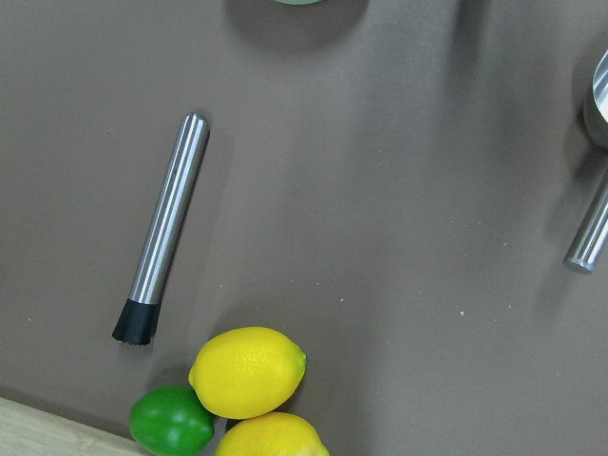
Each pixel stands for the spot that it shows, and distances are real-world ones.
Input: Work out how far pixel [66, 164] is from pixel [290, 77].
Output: Approximately 23 centimetres.
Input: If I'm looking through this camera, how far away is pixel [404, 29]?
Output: Estimated at 39 centimetres.
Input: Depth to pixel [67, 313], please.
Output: Its depth is about 41 centimetres.
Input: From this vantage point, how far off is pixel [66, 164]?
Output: 42 centimetres or so.
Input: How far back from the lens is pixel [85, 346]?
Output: It's roughly 40 centimetres from the lens.
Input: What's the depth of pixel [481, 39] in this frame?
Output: Roughly 37 centimetres.
